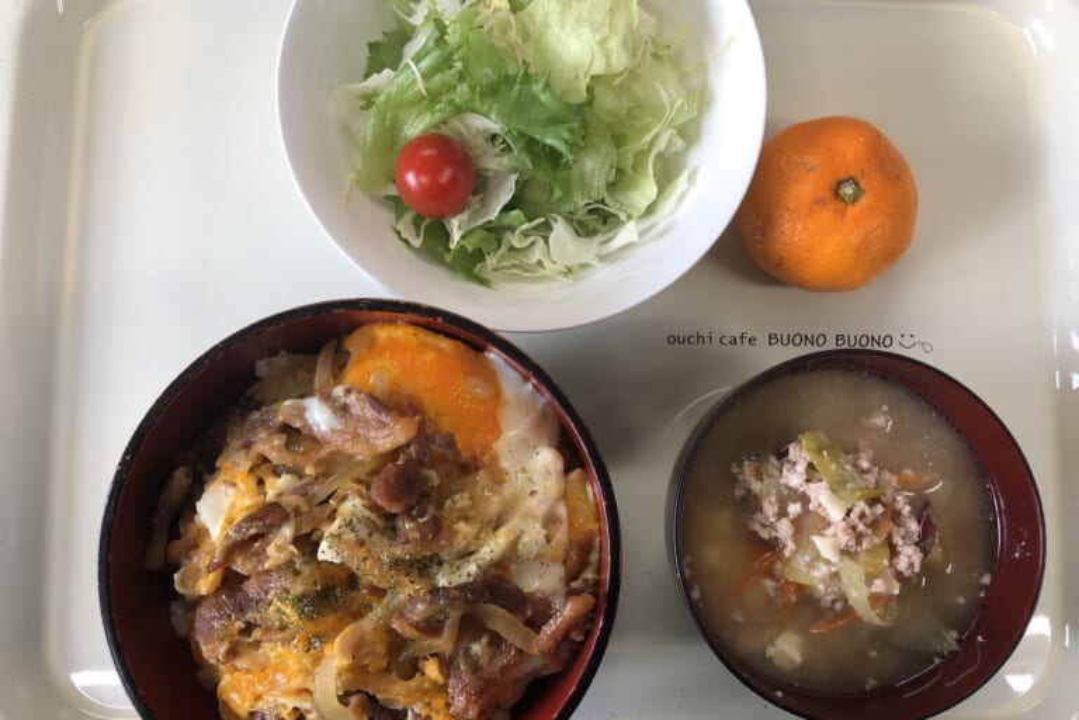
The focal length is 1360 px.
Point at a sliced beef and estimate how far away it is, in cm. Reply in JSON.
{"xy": [349, 422], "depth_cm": 39.8}
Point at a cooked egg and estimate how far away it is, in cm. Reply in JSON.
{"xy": [429, 380], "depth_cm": 40.5}
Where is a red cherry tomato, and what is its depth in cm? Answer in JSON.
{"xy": [434, 176], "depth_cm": 42.5}
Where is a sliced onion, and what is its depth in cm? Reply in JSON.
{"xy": [506, 626], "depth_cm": 39.0}
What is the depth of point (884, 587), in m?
0.41
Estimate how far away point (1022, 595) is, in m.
0.42
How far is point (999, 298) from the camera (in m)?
0.47
